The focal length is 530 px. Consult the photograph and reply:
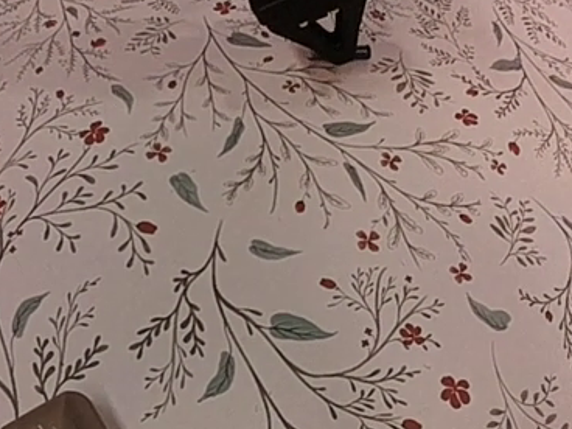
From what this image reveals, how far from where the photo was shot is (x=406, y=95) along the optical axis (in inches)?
14.21

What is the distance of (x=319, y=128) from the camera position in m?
0.333

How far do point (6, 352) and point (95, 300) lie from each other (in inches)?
2.07

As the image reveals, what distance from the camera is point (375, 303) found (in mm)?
264

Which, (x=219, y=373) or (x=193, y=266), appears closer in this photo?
(x=219, y=373)

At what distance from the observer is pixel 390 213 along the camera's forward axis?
0.978ft

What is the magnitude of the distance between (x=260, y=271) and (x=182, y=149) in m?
0.094

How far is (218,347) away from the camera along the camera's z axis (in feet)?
0.795

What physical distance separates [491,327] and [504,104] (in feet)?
0.610

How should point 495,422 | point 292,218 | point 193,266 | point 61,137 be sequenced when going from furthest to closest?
point 61,137
point 292,218
point 193,266
point 495,422

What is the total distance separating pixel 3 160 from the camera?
297 mm

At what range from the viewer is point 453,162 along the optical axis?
0.328m

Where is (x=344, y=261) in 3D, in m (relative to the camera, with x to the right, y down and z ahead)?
(0.031, 0.025, 0.276)

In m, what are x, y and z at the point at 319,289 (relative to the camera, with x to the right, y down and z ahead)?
(0.017, 0.038, 0.265)

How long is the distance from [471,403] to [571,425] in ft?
0.196

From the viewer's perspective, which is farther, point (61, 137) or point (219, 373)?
point (61, 137)

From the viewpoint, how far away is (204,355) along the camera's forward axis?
0.240 metres

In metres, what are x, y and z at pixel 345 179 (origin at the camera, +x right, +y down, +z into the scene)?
(0.035, -0.021, 0.310)

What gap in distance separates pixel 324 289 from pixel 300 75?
167mm

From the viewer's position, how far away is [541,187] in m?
0.325

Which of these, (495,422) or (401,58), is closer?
(495,422)

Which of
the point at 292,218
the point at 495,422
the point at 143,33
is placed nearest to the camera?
the point at 495,422

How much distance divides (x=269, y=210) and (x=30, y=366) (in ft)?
0.492
